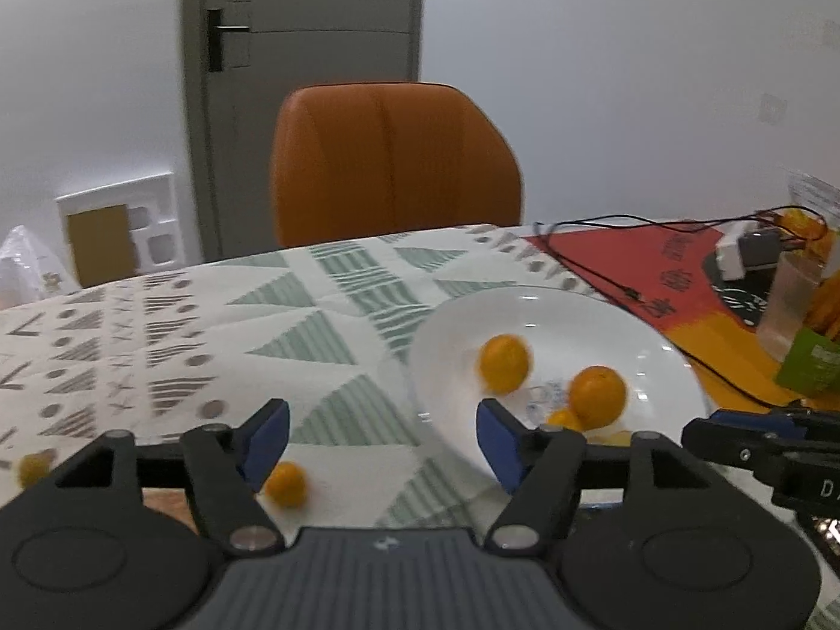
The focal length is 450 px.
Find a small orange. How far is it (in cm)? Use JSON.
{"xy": [502, 362], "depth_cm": 27.9}
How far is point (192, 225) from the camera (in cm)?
154.0
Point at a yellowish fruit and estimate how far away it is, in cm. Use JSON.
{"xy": [285, 487], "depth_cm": 21.2}
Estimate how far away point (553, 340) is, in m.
0.331
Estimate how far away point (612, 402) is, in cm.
24.5
